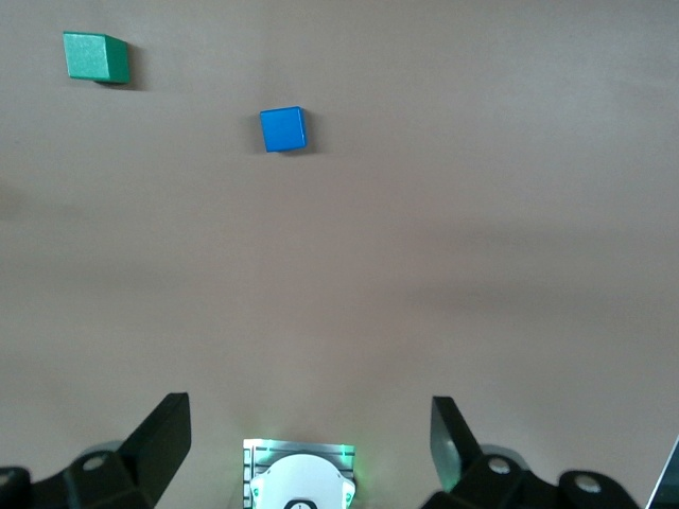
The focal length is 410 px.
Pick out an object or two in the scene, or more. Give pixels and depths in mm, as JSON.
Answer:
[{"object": "blue cube", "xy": [282, 130], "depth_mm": 508}]

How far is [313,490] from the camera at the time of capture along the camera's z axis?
65.9 cm

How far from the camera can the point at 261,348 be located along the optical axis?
0.660 metres

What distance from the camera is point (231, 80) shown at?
1.751ft

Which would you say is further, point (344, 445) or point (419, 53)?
point (344, 445)

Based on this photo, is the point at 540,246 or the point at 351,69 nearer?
the point at 351,69

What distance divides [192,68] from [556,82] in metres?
0.478

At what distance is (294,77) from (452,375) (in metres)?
0.518

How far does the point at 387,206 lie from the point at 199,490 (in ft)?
2.054

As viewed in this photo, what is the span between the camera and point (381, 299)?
636 millimetres

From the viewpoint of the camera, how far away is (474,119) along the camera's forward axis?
1.814 feet

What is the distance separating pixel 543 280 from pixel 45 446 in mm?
892

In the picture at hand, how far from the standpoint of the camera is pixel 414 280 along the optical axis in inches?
24.64

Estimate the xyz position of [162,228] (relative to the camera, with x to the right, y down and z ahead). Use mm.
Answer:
(-261, -41, 596)

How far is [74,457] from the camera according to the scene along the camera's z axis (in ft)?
2.386

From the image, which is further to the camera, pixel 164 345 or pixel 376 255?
pixel 164 345

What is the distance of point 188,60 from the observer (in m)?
0.526

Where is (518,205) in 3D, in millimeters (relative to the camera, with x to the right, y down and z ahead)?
(254, -74, 591)
